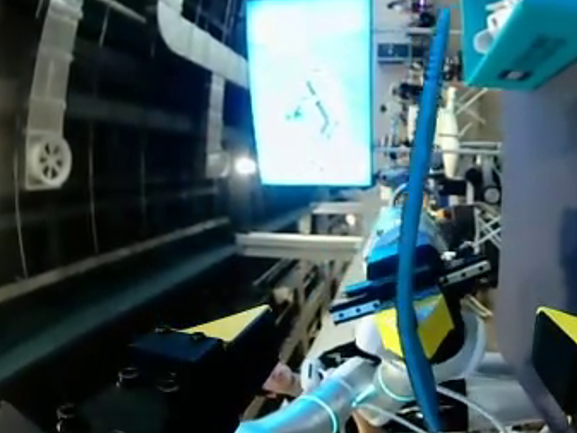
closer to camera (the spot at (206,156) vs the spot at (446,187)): The spot at (446,187)
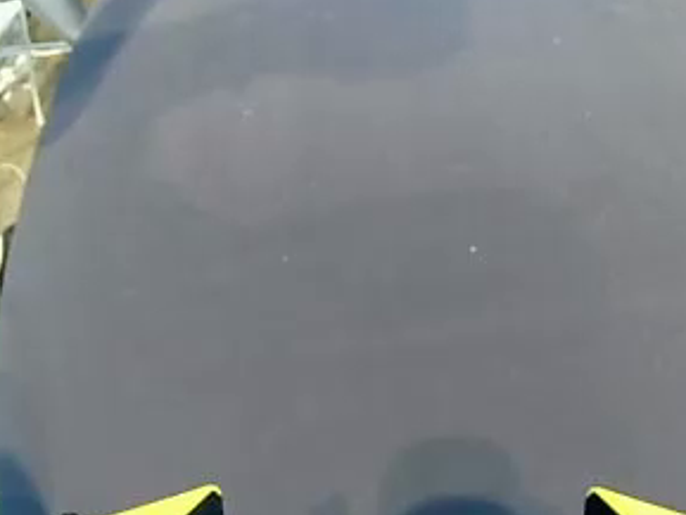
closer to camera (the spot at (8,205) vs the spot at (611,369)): The spot at (611,369)
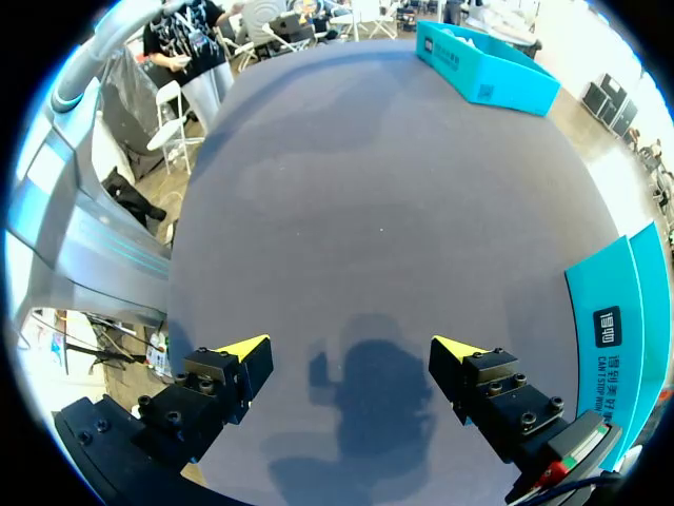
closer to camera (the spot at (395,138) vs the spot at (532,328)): The spot at (532,328)
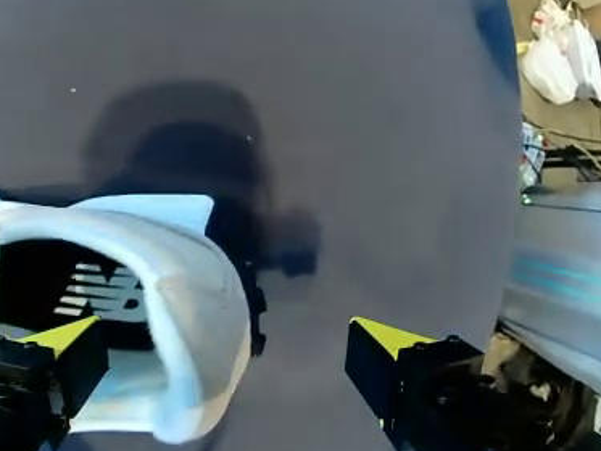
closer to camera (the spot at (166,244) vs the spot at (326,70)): The spot at (166,244)
